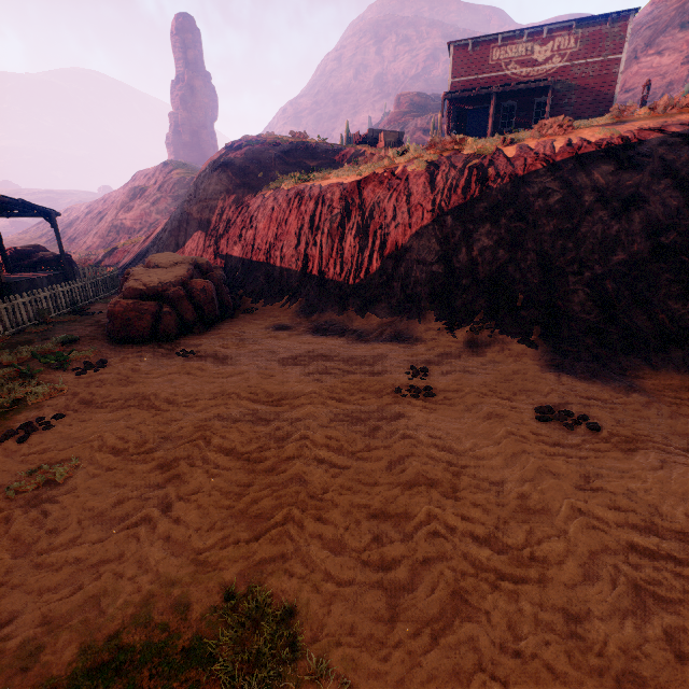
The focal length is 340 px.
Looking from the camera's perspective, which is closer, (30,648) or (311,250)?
(30,648)

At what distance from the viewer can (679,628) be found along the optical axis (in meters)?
2.34

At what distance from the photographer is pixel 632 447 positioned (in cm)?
430

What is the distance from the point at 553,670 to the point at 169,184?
177 ft

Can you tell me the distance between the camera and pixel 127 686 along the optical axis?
84.0 inches

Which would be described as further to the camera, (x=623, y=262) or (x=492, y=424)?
(x=623, y=262)

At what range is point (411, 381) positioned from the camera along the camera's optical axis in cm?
645

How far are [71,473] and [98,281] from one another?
1361cm

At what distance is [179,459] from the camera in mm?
4297

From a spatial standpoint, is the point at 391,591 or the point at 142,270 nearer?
the point at 391,591

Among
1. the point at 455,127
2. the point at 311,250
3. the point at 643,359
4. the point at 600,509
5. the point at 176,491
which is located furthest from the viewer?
the point at 455,127

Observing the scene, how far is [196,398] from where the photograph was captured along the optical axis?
586cm

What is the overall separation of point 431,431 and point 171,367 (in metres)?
5.49

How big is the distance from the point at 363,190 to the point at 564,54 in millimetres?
20024

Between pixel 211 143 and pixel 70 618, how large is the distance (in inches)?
3530

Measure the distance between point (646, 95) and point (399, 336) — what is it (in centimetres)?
2403

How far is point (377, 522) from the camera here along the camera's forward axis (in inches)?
130

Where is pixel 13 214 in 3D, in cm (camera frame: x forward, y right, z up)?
(1533, -1473, 577)

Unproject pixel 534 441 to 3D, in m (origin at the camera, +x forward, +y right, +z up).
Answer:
(4.49, 2.48, -1.27)

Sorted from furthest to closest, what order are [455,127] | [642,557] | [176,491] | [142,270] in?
[455,127]
[142,270]
[176,491]
[642,557]

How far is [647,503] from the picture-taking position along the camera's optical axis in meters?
3.29

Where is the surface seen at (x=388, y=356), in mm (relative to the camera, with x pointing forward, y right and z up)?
(7699, 974, -277)

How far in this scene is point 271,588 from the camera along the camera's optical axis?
2.71 metres
